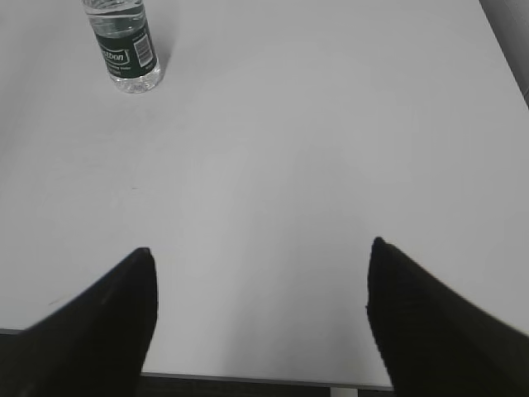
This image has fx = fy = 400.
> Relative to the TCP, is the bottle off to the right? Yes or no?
no
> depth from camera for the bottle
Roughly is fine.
413 mm
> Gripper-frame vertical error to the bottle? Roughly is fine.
up by 52 mm
